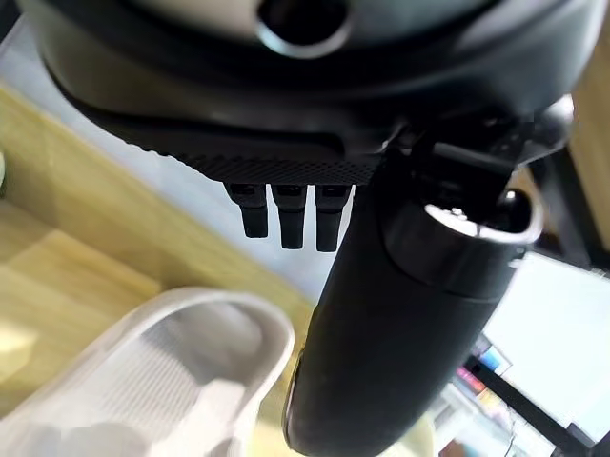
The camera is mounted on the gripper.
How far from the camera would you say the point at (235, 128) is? 0.054 meters
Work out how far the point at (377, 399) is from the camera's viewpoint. 0.066 meters
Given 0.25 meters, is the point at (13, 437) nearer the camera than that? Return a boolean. true
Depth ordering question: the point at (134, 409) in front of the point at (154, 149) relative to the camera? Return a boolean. false
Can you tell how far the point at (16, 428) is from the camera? 0.111 meters
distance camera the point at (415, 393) 0.064 meters
